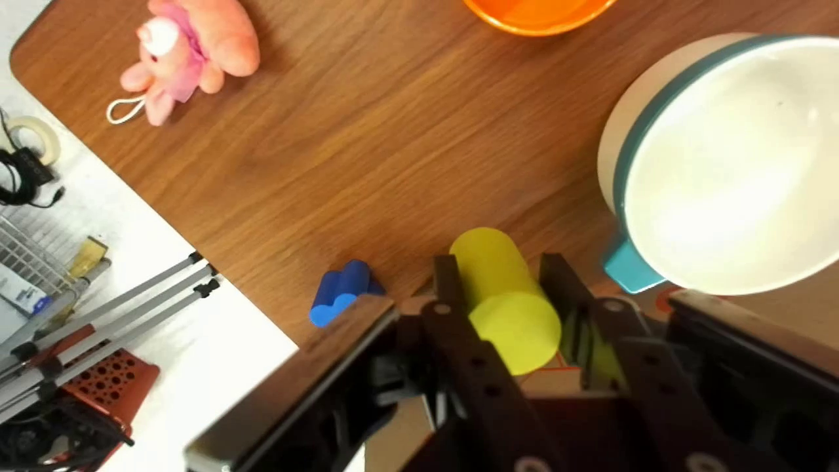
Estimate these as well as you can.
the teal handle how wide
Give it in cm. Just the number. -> 1.7
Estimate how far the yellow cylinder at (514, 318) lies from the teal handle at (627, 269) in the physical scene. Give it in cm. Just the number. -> 14.5
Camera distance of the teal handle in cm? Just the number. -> 24.7
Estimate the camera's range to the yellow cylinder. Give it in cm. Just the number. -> 12.8
